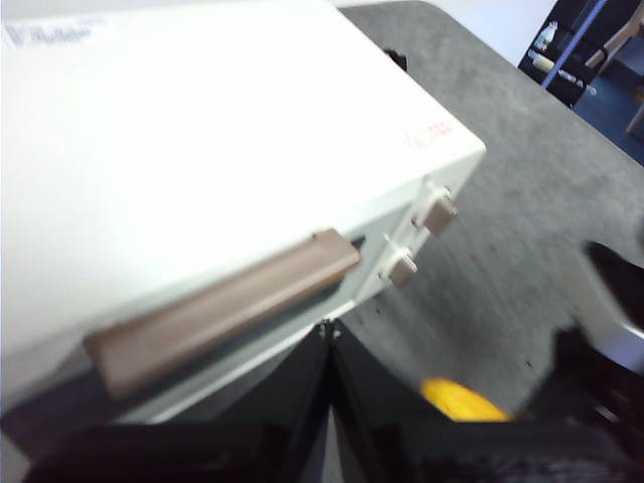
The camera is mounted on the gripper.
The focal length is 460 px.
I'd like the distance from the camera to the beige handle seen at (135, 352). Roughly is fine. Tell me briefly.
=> Close to 19 cm.
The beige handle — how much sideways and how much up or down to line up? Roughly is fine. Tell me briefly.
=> Approximately 8 cm to the left and 4 cm down.
